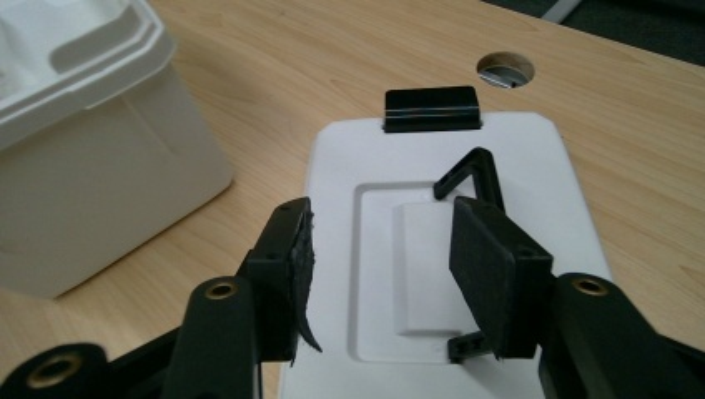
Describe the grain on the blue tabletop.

The tabletop is light wood-coloured, not blue.

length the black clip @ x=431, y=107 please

approximately 64 mm

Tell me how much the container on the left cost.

The photo doesn't show what the container cost, so I can't tell.

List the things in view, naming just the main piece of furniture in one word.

Table

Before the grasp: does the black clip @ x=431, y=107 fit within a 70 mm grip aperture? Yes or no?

yes

